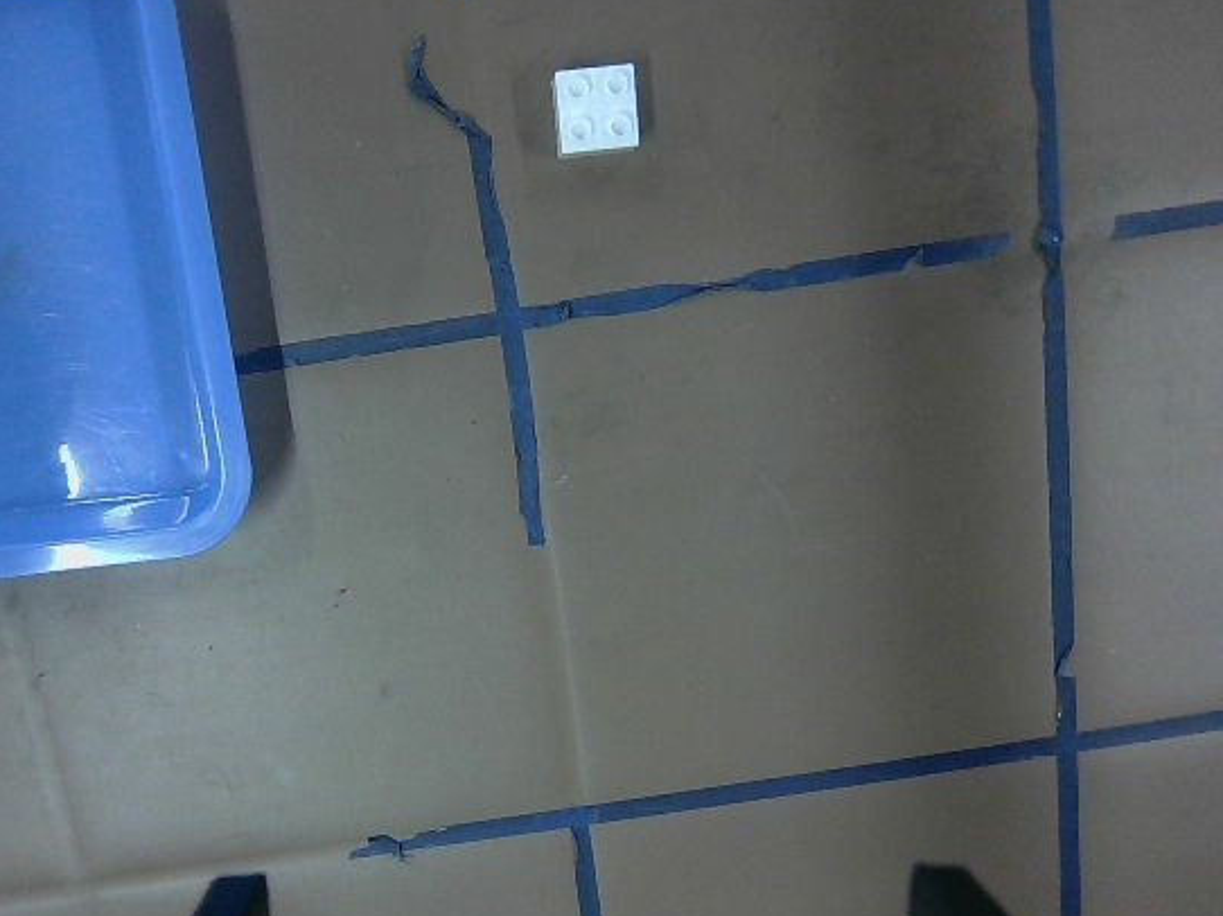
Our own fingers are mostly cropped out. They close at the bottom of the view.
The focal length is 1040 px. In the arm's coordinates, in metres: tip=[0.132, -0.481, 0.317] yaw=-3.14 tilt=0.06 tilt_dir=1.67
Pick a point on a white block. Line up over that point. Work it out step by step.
White block: pixel (599, 120)
Going straight down, the gripper lands at: (529, 533)
Error right in the picture ≈ 0.029 m
Error up in the picture ≈ 0.175 m
Picture right, in the arm's axes = (cos(yaw), sin(yaw)) = (cos(-3.14), sin(-3.14)) = (-1.000, -0.002)
Picture up, in the arm's axes = (-sin(yaw), cos(yaw)) = (0.002, -1.000)
Move = error right × picture right + error up × picture up = 0.029 × (-1.000, -0.002) + 0.175 × (0.002, -1.000) = (-0.029, -0.175) m
New position = tip + move = (0.132, -0.481) + (-0.029, -0.175) = (0.103, -0.656) m
Length of the move = √((-0.029)² + (-0.175)²) = 0.177 m
Lined up already (within 0.02 m)? 0.177 ≥ 0.02, so no
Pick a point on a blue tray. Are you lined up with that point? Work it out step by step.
Blue tray: pixel (12, 400)
Going straight down, the gripper lands at: (529, 533)
Error right in the picture ≈ -0.227 m
Error up in the picture ≈ 0.065 m
Picture right, in the arm's axes = (cos(yaw), sin(yaw)) = (cos(-3.14), sin(-3.14)) = (-1.000, -0.002)
Picture up, in the arm's axes = (-sin(yaw), cos(yaw)) = (0.002, -1.000)
Move = error right × picture right + error up × picture up = -0.227 × (-1.000, -0.002) + 0.065 × (0.002, -1.000) = (0.227, -0.065) m
New position = tip + move = (0.132, -0.481) + (0.227, -0.065) = (0.359, -0.546) m
Length of the move = √(0.227² + (-0.065)²) = 0.236 m
Lined up (within 0.02 m)? 0.236 ≥ 0.02, so no
